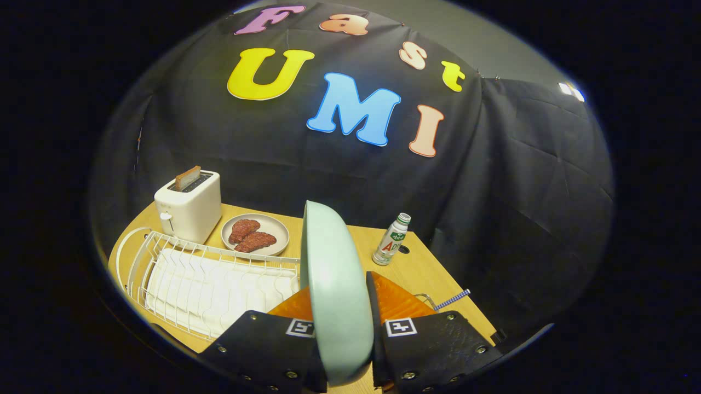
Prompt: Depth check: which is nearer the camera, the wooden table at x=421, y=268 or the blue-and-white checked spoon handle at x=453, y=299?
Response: The blue-and-white checked spoon handle.

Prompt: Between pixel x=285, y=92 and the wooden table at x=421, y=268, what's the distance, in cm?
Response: Approximately 88.8 cm.

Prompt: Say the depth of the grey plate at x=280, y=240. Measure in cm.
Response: Approximately 46.5 cm.

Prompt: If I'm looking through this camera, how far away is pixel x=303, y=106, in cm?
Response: Approximately 54.9 cm.

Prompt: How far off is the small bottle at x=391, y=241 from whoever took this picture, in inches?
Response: Approximately 19.3 in.

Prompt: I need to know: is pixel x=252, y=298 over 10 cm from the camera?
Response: Yes.

